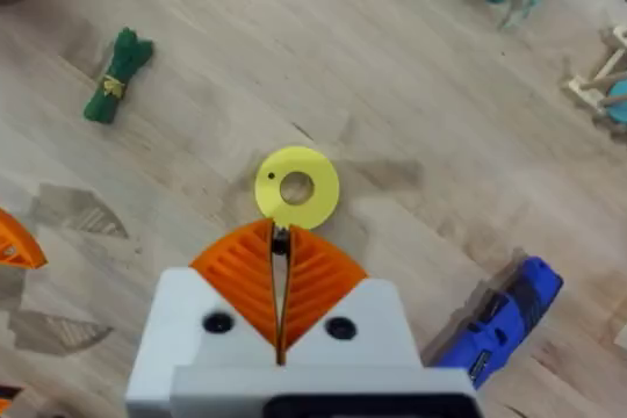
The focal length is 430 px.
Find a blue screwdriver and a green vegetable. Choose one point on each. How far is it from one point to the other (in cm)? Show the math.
Blue screwdriver: pixel (495, 325), depth ≈ 43.6 cm
Green vegetable: pixel (117, 74), depth ≈ 43.1 cm
Difference across the image ≈ 46.3 cm
Depth difference = 43.6 - 43.1 = 0.5 cm
Straight-line distance = √(difference across the image² + depth difference²) = √(46.3² + 0.5²) = 46.3 cm
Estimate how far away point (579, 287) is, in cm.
47.2
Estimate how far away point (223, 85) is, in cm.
45.1
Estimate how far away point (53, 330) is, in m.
0.464
